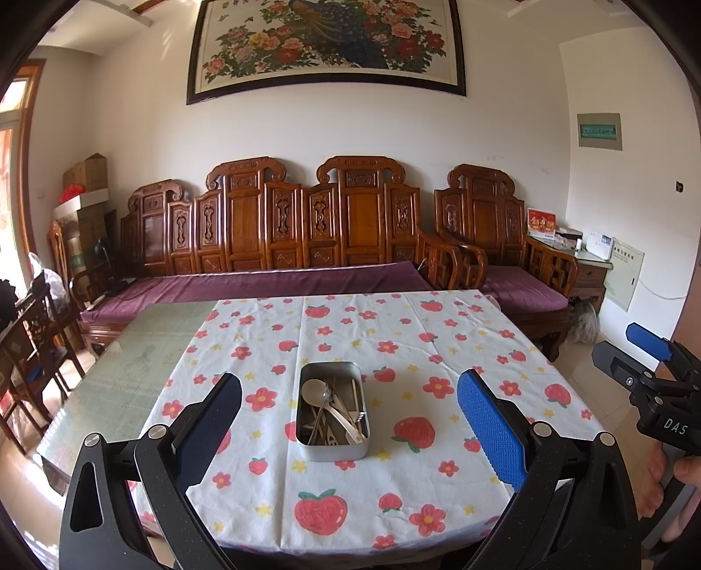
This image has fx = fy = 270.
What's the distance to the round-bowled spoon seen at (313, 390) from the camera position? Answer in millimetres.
512 mm
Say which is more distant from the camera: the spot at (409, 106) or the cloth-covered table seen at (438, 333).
the spot at (409, 106)
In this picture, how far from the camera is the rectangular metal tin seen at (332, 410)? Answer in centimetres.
46.9 cm
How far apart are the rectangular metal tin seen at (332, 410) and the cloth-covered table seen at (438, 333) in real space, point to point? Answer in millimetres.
412 mm
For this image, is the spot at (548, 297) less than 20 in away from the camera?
no
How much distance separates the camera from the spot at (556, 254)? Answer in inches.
48.7 in
